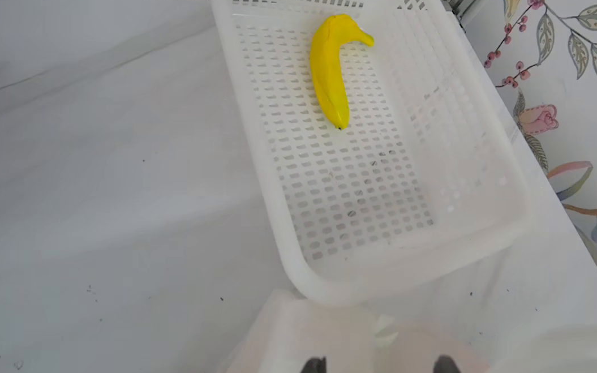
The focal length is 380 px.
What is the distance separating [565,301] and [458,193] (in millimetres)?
214

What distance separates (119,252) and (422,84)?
33.8 centimetres

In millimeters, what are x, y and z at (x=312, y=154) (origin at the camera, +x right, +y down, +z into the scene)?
(17, -32, 397)

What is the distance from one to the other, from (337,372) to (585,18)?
59.3 centimetres

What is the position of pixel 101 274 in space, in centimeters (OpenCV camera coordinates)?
(-13.3, 5.7, 30.8)

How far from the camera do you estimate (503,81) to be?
2.078ft

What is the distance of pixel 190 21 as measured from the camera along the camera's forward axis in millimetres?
421

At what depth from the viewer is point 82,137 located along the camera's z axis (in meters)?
0.342

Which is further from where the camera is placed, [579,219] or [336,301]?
[579,219]

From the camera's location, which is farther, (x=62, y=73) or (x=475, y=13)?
(x=475, y=13)

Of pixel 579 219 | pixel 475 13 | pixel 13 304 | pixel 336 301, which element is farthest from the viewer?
pixel 475 13

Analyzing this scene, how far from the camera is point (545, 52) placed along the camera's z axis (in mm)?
554

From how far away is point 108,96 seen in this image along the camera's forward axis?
362mm

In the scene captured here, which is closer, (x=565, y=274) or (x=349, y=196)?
(x=349, y=196)

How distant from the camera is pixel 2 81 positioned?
341mm

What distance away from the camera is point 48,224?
311 mm

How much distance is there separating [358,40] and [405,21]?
6.3cm

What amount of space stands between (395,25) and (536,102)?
1.043ft

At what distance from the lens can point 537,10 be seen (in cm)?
55.1

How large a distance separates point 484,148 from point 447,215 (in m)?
0.084

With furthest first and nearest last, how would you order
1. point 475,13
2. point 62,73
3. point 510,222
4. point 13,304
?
point 475,13 → point 62,73 → point 510,222 → point 13,304

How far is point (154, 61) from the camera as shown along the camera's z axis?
15.34 inches

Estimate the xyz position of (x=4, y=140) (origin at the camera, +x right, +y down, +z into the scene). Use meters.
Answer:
(-0.204, -0.033, 0.325)
